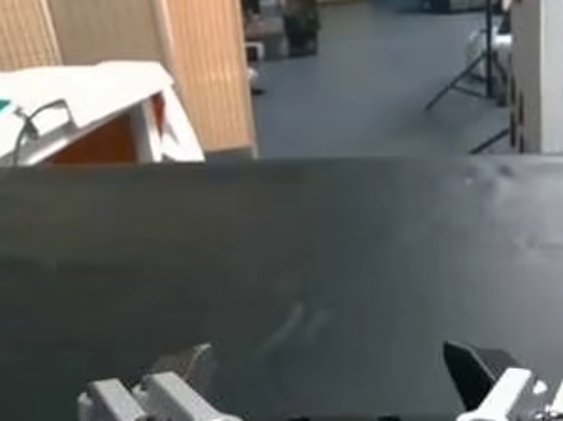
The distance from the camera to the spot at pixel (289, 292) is 409 millimeters.
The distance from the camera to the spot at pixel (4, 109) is 1024 millimeters.
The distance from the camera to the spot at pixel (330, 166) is 596 millimeters.
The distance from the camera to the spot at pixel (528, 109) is 1403 millimeters.
